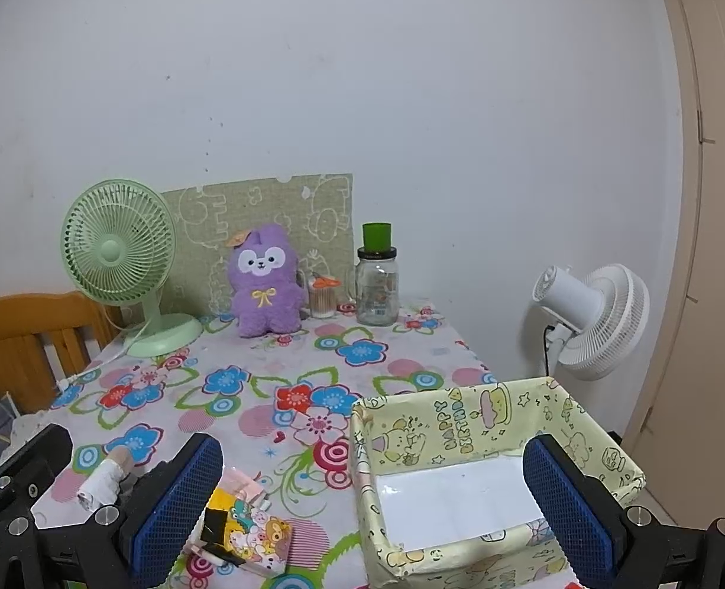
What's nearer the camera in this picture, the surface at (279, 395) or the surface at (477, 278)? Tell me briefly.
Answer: Closer: the surface at (279, 395)
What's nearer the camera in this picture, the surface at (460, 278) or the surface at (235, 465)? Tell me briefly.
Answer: Closer: the surface at (235, 465)
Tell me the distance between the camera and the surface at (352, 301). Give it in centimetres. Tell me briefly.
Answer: Roughly 79.9 cm.
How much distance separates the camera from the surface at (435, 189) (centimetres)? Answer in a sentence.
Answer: It's about 75.8 cm away.
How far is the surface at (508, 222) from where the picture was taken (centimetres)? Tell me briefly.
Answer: Estimated at 80.4 cm.
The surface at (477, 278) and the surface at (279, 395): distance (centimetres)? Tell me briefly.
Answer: About 55.9 cm, straight-line.
